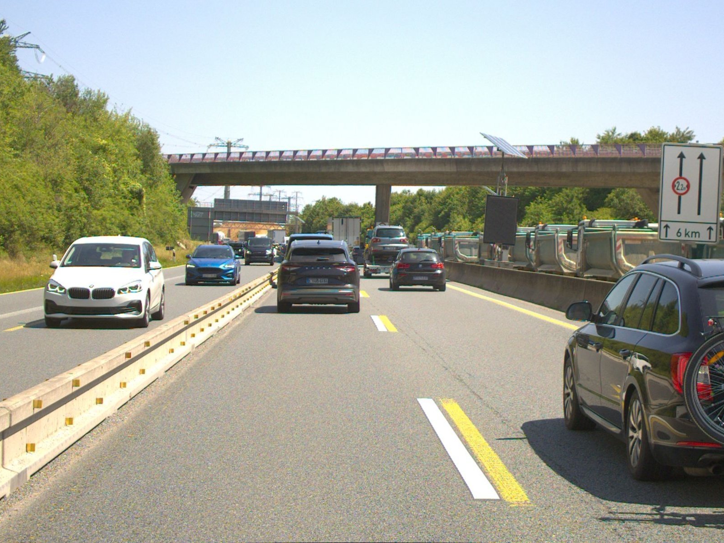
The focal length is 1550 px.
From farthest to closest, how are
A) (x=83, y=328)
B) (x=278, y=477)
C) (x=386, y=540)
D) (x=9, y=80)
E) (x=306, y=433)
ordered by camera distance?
(x=9, y=80)
(x=83, y=328)
(x=306, y=433)
(x=278, y=477)
(x=386, y=540)

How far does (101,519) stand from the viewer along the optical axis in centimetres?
848

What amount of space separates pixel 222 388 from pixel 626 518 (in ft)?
26.1

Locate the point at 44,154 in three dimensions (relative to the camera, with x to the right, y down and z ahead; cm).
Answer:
(-1560, -570, 7616)

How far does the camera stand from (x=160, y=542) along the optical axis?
26.0 ft

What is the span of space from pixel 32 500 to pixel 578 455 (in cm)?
414

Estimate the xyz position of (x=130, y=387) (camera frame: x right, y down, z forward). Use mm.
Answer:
(-2112, 1049, 14114)

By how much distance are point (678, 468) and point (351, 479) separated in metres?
2.13

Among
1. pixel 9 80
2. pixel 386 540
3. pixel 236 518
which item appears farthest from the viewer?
pixel 9 80

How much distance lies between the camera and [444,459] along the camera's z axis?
1092 cm

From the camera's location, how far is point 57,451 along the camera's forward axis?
10268 mm

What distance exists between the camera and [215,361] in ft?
63.7

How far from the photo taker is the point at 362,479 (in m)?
10.1

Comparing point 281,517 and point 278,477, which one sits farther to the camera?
point 278,477

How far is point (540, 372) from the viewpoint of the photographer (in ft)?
61.7

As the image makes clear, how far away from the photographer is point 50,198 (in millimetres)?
69676

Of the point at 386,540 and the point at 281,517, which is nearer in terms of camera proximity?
the point at 386,540

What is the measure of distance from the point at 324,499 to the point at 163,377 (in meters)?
7.15

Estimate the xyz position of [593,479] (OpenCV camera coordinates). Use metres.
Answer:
(1.53, 1.36, 10.21)

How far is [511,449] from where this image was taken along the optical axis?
37.7 ft

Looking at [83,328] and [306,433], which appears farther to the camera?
[83,328]

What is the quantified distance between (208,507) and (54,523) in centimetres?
92

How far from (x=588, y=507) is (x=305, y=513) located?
5.45 feet
